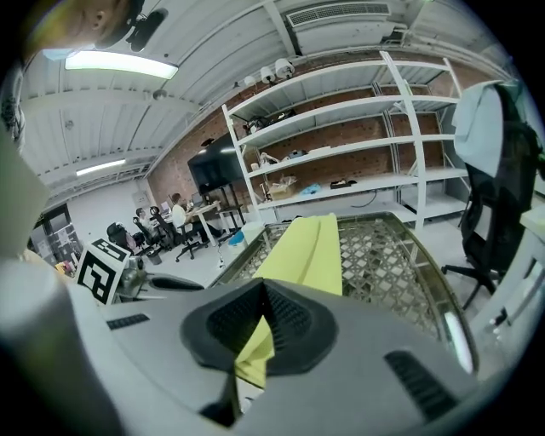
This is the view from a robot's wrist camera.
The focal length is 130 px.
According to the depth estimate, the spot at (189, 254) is 2.4 meters from the camera.
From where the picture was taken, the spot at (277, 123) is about 1.2 meters away.
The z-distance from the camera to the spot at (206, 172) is 2.0 meters.
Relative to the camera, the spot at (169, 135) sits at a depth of 2.5 meters.
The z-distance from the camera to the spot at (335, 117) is 1.2 meters.
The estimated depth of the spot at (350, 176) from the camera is 1.6 meters.
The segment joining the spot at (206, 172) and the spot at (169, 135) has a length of 2.1 meters.
